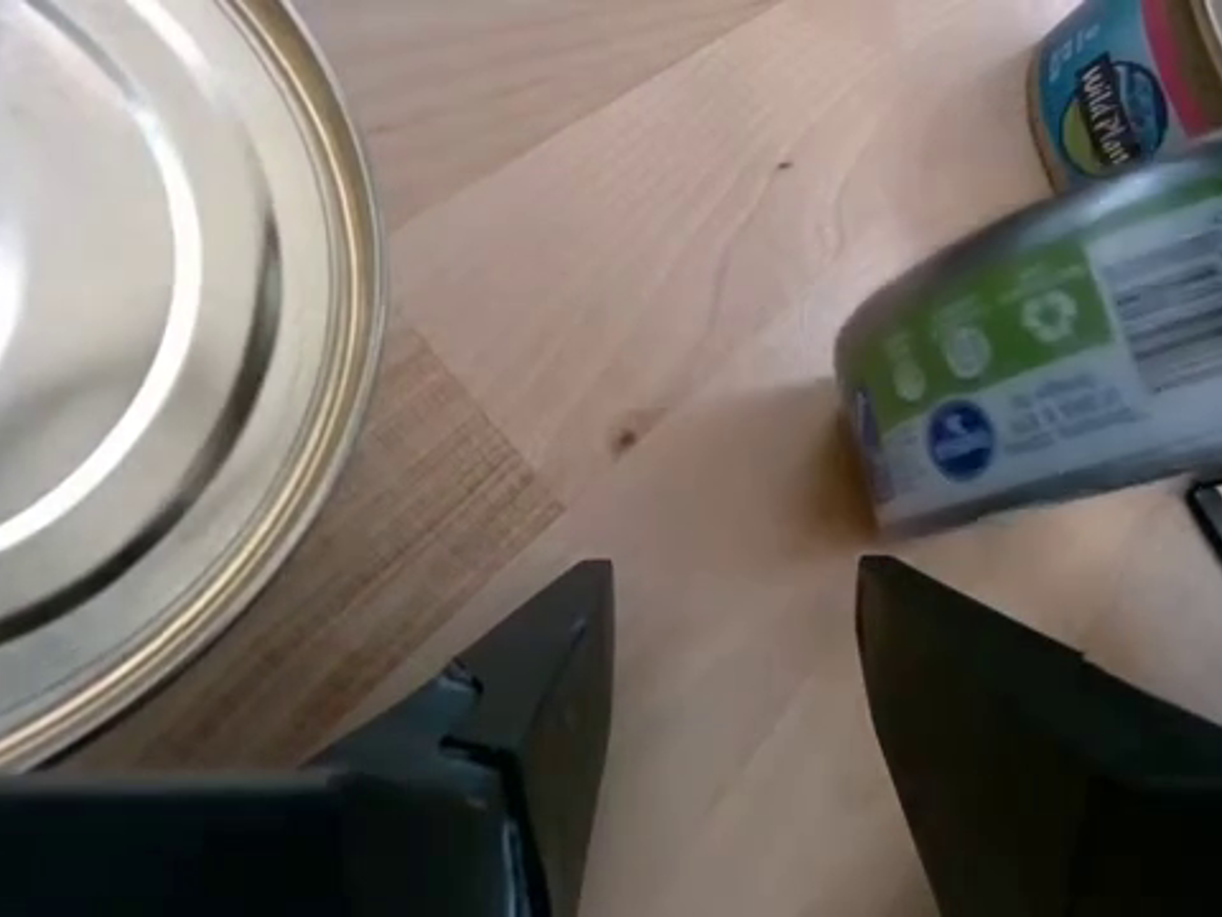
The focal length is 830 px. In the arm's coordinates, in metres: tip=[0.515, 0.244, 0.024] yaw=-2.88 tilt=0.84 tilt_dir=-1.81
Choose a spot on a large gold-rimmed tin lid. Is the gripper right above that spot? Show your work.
Large gold-rimmed tin lid: pixel (39, 383)
Going straight down, the gripper lands at: (656, 618)
Error right in the image: about -0.081 m
Error up in the image: about 0.019 m
Image right, in the arm's axes = (cos(yaw), sin(yaw)) = (cos(-2.88), sin(-2.88)) = (-0.966, -0.259)
Image up, in the arm's axes = (-sin(yaw), cos(yaw)) = (0.259, -0.966)
Move = error right * image right + error up * image up = -0.081 * (-0.966, -0.259) + 0.019 * (0.259, -0.966) = (0.083, 0.003) m
New position = tip + move = (0.515, 0.244) + (0.083, 0.003) = (0.598, 0.247) m
Length of the move = sqrt(0.083^2 + 0.003^2) = 0.083 m
Lined up (within 0.02 m)? 0.083 >= 0.02, so no
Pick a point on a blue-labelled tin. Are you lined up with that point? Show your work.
Blue-labelled tin: pixel (1113, 103)
Going straight down, the gripper lands at: (656, 618)
Error right in the image: about 0.100 m
Error up in the image: about 0.119 m
Image right, in the arm's axes = (cos(yaw), sin(yaw)) = (cos(-2.88), sin(-2.88)) = (-0.966, -0.259)
Image up, in the arm's axes = (-sin(yaw), cos(yaw)) = (0.259, -0.966)
Move = error right * image right + error up * image up = 0.100 * (-0.966, -0.259) + 0.119 * (0.259, -0.966) = (-0.066, -0.141) m
New position = tip + move = (0.515, 0.244) + (-0.066, -0.141) = (0.449, 0.103) m
Length of the move = sqrt((-0.066)^2 + (-0.141)^2) = 0.156 m
Lined up (within 0.02 m)? 0.156 >= 0.02, so no
